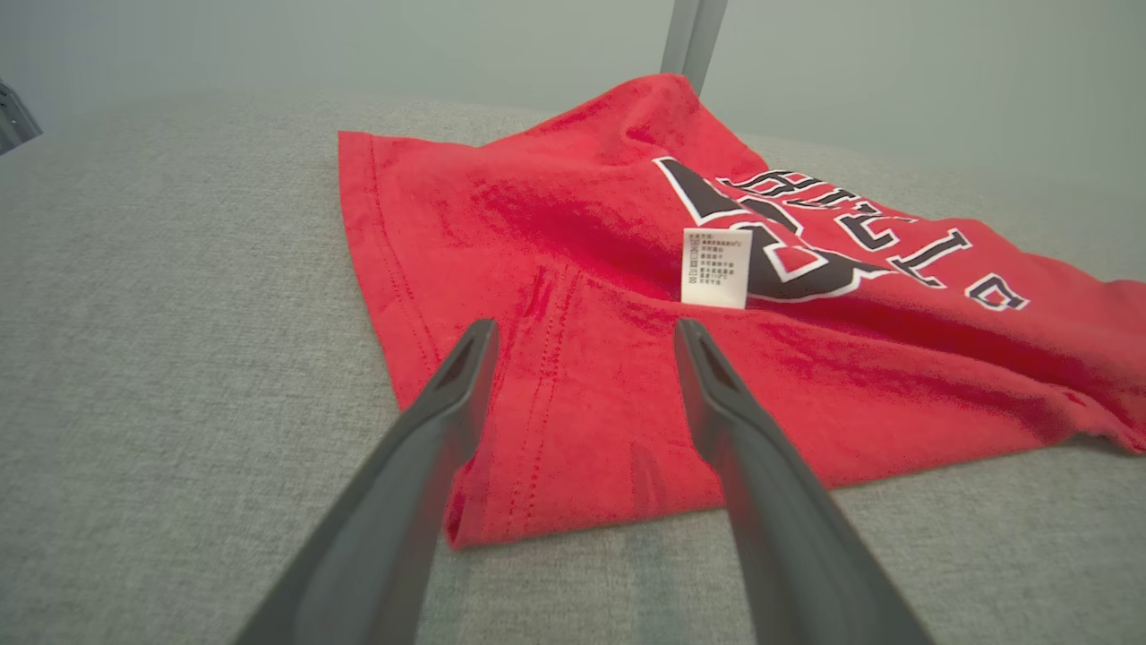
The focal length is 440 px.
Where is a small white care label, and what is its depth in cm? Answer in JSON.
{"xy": [718, 247], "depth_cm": 17.2}
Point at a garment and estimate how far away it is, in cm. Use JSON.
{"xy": [933, 350], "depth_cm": 16.7}
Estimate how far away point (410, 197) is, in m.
0.21
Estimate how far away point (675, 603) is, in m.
0.12
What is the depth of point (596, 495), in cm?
13.0
